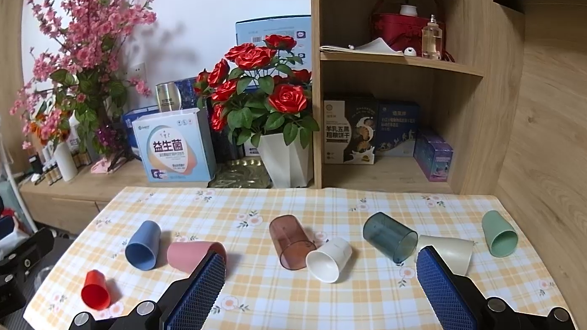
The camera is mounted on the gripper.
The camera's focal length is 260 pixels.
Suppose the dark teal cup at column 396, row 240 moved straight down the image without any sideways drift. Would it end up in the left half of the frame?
no
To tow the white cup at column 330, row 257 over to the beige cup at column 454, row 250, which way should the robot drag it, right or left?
right
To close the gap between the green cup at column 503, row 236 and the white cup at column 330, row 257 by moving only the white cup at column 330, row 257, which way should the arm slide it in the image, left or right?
right
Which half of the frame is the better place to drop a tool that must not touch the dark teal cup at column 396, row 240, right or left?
left
